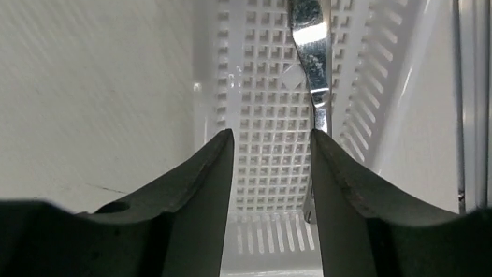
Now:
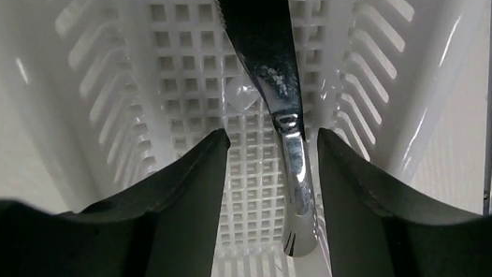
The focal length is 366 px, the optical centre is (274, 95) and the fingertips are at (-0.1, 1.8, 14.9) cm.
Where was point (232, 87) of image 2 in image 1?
[287, 71]
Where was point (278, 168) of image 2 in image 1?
[308, 139]
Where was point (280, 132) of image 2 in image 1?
[315, 104]
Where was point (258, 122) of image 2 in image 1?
[299, 99]
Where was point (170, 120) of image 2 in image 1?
[242, 93]
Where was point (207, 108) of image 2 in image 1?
[268, 85]
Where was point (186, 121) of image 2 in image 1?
[253, 94]
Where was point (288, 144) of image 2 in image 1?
[319, 113]
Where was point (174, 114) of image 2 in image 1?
[246, 89]
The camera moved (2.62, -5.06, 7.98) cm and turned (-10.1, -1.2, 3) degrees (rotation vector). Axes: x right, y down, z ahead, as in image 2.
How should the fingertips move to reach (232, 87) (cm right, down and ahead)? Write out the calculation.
In image 1: (287, 71)
Lens distortion: small
With the camera's turn undone = (287, 71) rotated by (10.1, 1.2, -3) degrees = (292, 4)
Parallax in y = 4 - 87 = -83 px
Pixels from centre = 4 - 95 = -91 px
Depth = (focal length * move down - pixels from centre * move ahead) / parallax = (366 * (-5.06) - (-91) * 7.98) / (-83) = (-1851.96 - (-726.18)) / (-83) = -1125.78 / (-83) = 13.6 cm
Right of the camera = (x - centre x) * depth / focal length = (232 - 274) * 13.6 / 366 = -1.6 cm
Down from the camera = (y - centre y) * depth / focal length = (87 - 95) * 13.6 / 366 = -0.3 cm
From the fingertips = (right, down, depth) - fingertips = (-1.6, -0.3, 13.6) - (-0.1, 1.8, 14.9) = (-1.5, -2.1, -1.3) cm
If I closed now, would that point be between the fingertips? no
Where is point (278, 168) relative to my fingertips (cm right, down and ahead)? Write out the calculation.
In image 1: (308, 139)
Lens distortion: small
With the camera's turn undone = (308, 139) rotated by (10.1, 1.2, -3) degrees = (316, 72)
Parallax in y = 72 - 168 = -96 px
Pixels from centre = 72 - 95 = -23 px
Depth = (focal length * move down - pixels from centre * move ahead) / parallax = (366 * (-5.06) - (-23) * 7.98) / (-96) = (-1851.96 - (-183.54)) / (-96) = -1668.42 / (-96) = 17.4 cm
Right of the camera = (x - centre x) * depth / focal length = (278 - 274) * 17.4 / 366 = 0.2 cm
Down from the camera = (y - centre y) * depth / focal length = (168 - 95) * 17.4 / 366 = 3.5 cm
From the fingertips = (right, down, depth) - fingertips = (0.2, 3.5, 17.4) - (-0.1, 1.8, 14.9) = (0.3, 1.7, 2.5) cm
If I closed now, would that point be between the fingertips? no
